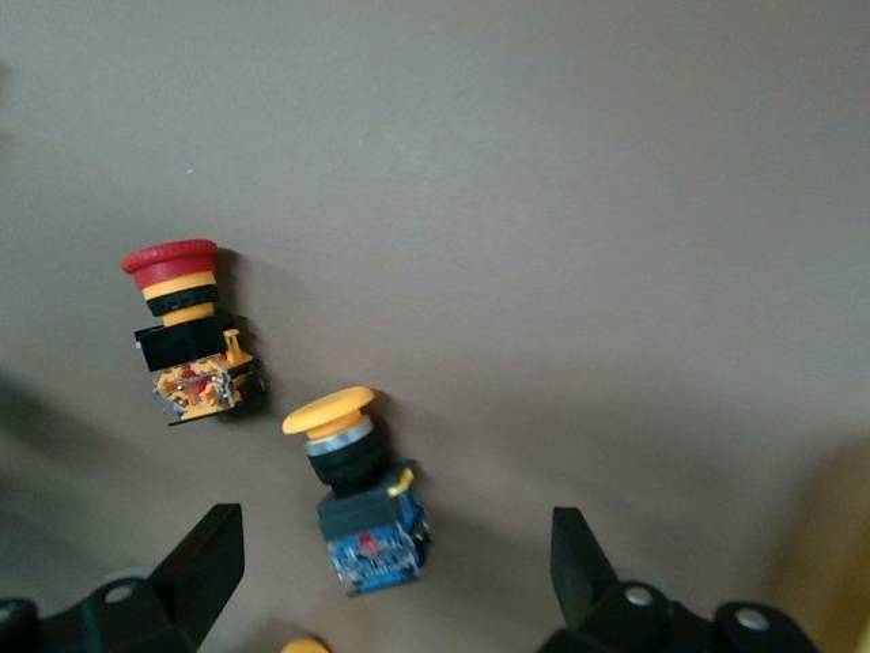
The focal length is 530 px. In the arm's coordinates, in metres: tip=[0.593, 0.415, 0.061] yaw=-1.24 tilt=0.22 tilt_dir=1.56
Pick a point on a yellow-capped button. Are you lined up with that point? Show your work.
Yellow-capped button: at (351, 476)
Spot straight below the gripper: (443, 458)
Gap right in the picture ~ -0.032 m
Gap up in the picture ~ -0.001 m
Picture right, in the arm's axes = (cos(yaw), sin(yaw)) = (cos(-1.24), sin(-1.24)) = (0.325, -0.946)
Picture up, in the arm's axes = (-sin(yaw), cos(yaw)) = (0.946, 0.325)
Move = gap right * picture right + gap up * picture up = -0.032 * (0.325, -0.946) + (-0.001) * (0.946, 0.325) = (-0.011, 0.030) m
Goal = tip + move = (0.593, 0.415) + (-0.011, 0.030) = (0.582, 0.445) m
Length of the move = sqrt((-0.011)**2 + 0.030**2) = 0.032 m
Lined up (within 0.02 m)? 0.032 >= 0.02, so no
